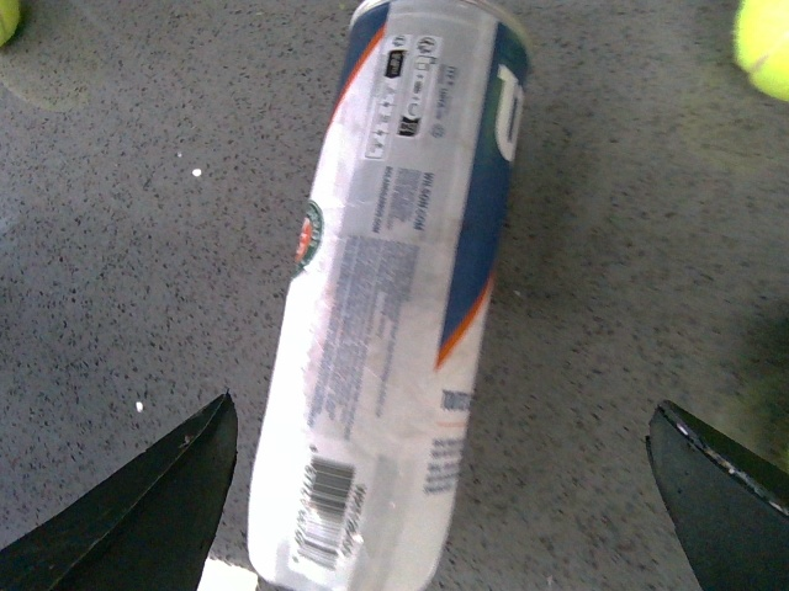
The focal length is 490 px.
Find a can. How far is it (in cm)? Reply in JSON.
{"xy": [363, 436], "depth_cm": 14.5}
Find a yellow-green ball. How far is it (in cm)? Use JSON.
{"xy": [762, 19], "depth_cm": 17.6}
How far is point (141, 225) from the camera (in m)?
0.256
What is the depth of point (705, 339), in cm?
18.6
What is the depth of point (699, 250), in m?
0.191
